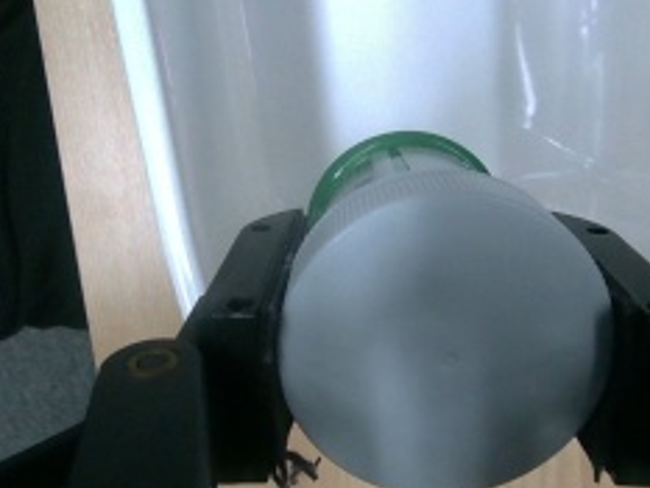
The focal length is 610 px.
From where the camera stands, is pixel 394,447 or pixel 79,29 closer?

pixel 394,447

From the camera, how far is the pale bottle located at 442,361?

7.8 cm

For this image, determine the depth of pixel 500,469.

8.1 cm

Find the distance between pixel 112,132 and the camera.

26.2 cm

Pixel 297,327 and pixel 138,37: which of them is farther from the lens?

pixel 138,37

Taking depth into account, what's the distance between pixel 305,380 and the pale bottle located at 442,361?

1.8 cm

